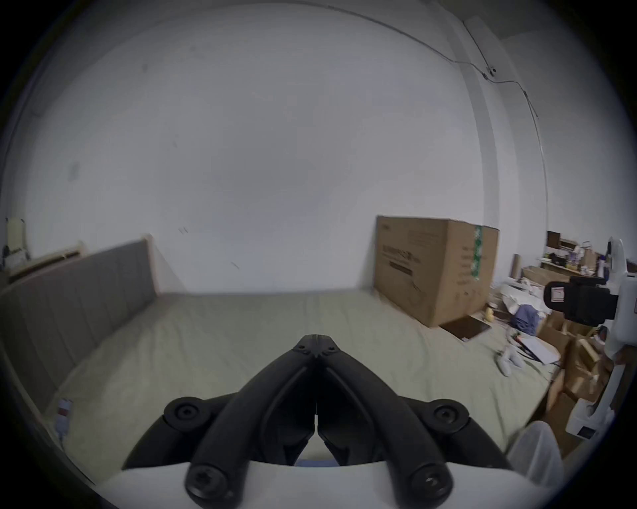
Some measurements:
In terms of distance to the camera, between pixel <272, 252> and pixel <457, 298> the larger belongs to pixel <272, 252>.
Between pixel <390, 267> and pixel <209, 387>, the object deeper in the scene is pixel <390, 267>.
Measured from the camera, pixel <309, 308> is nine hundred forty-six millimetres away.
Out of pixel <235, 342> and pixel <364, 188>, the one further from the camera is pixel <364, 188>.
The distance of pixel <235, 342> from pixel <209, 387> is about two hundred thirty-four millimetres.
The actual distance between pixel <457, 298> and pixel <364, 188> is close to eight hundred sixty-two millimetres.
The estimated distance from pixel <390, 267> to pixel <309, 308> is five hundred forty-one millimetres.
